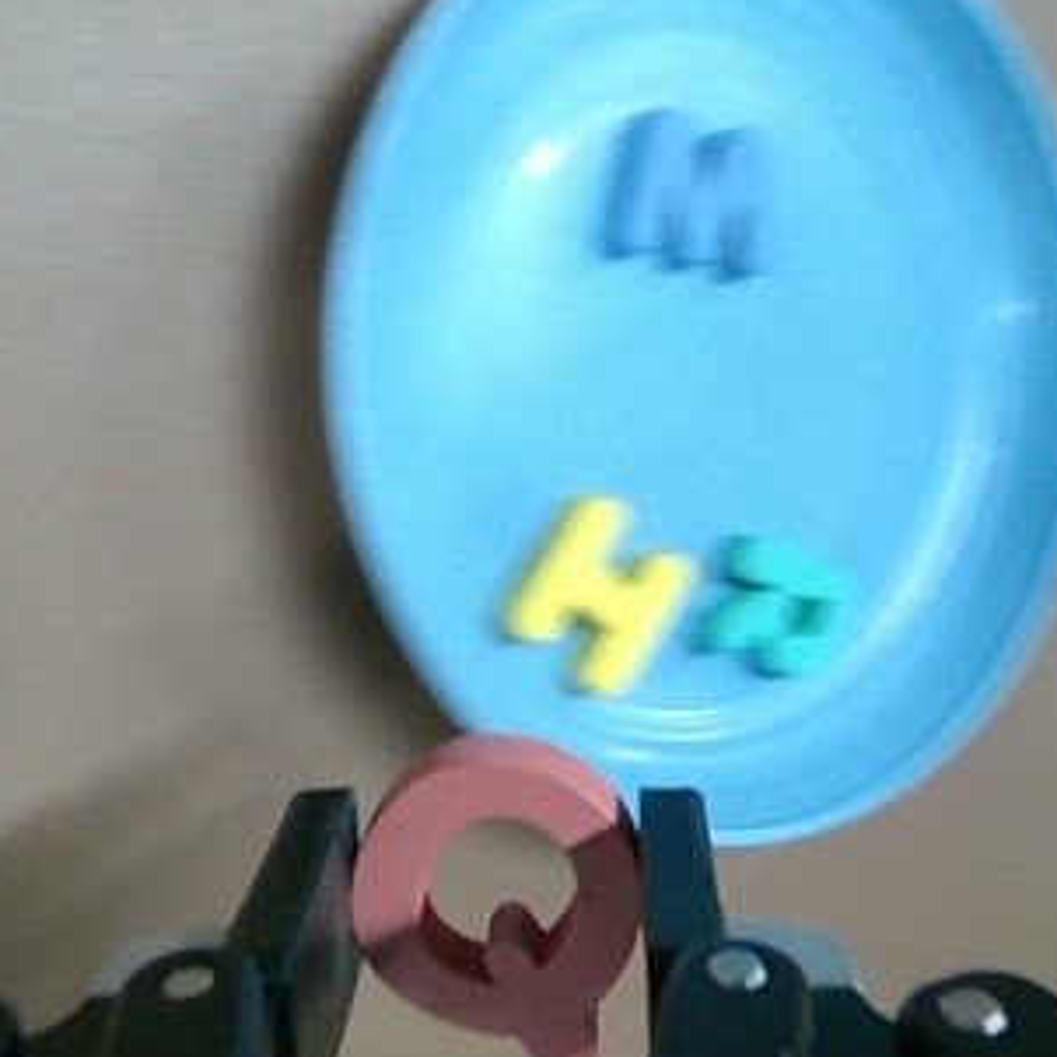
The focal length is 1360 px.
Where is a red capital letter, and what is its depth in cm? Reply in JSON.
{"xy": [397, 904], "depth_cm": 15.1}
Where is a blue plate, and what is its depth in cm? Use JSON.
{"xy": [859, 215], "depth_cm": 31.8}
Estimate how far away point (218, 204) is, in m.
0.236
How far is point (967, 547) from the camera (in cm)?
32.4
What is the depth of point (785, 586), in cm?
29.2
